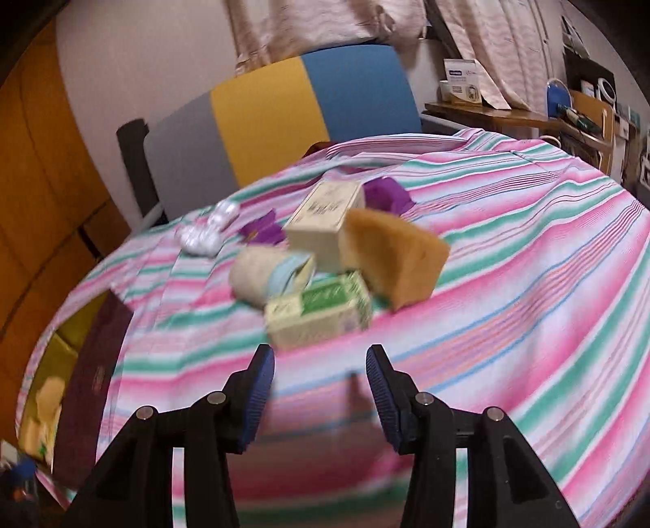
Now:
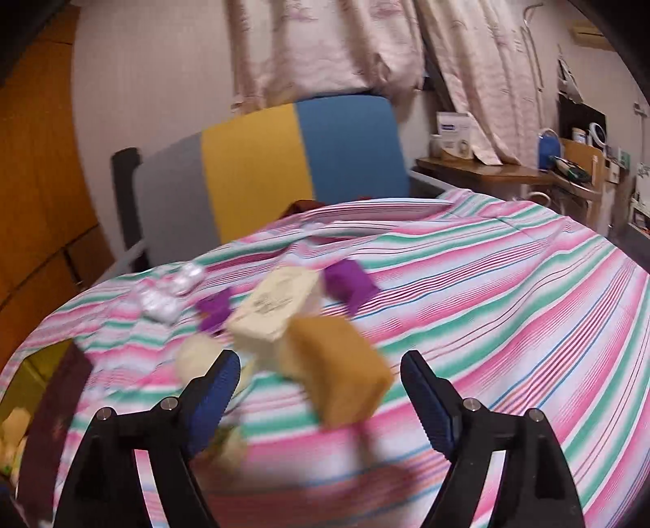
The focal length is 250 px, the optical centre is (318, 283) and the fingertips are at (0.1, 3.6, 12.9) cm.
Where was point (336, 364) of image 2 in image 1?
[401, 234]
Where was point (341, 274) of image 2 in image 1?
[379, 186]
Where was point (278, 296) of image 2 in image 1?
[331, 200]
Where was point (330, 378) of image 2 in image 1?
[397, 248]
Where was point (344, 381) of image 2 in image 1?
[411, 247]
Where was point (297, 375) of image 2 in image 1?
[357, 265]
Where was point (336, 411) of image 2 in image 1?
[405, 282]
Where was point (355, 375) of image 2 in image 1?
[421, 240]
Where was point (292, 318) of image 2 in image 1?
[348, 212]
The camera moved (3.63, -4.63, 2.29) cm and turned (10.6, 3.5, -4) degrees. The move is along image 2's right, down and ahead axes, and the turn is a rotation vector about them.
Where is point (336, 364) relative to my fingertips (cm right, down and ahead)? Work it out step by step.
Match in image 1: (401, 234)
Lens distortion: too large to triangulate
Estimated depth: about 14.2 cm
Right of the camera: about 1.0 cm
Down from the camera: about 4.8 cm
Offset = (right, down, depth) - fingertips = (1.0, 4.8, 14.2) - (0.1, 3.6, 12.9) = (0.9, 1.2, 1.3) cm
Would the fingertips close on that exact spot? maybe
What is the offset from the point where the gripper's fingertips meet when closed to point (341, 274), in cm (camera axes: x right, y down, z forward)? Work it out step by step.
Match in image 1: (379, 186)
Lens distortion: too large to triangulate
Estimated depth: about 26.4 cm
Right of the camera = (x - centre x) * depth / focal length = (341 - 318) * 26.4 / 250 = 2.4 cm
Down from the camera = (y - centre y) * depth / focal length = (274 - 283) * 26.4 / 250 = -1.0 cm
Offset = (right, down, depth) - fingertips = (2.4, -1.0, 26.4) - (0.1, 3.6, 12.9) = (2.3, -4.6, 13.5) cm
Would the fingertips close on that exact spot? no
